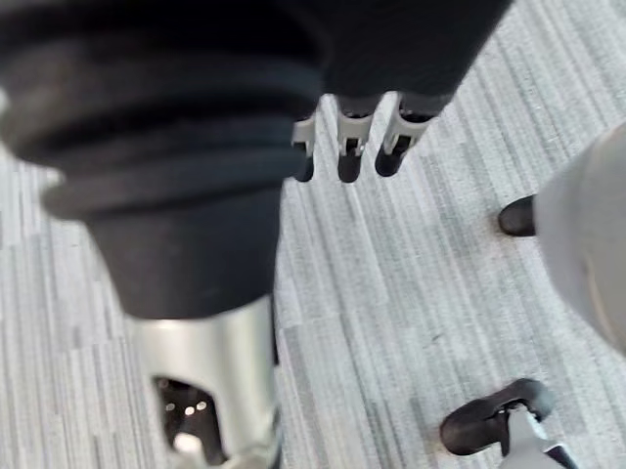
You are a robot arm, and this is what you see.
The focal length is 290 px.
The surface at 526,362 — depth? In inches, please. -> about 18.7 inches
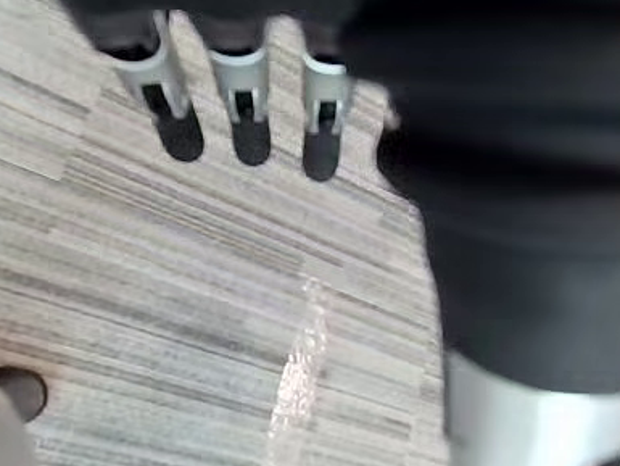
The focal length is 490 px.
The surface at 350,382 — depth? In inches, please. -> about 25.2 inches
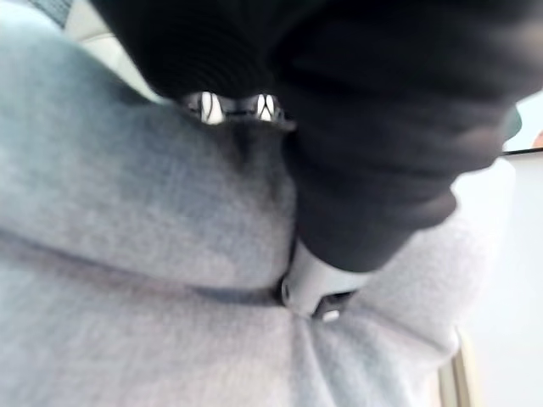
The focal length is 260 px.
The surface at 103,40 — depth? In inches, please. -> about 13.1 inches
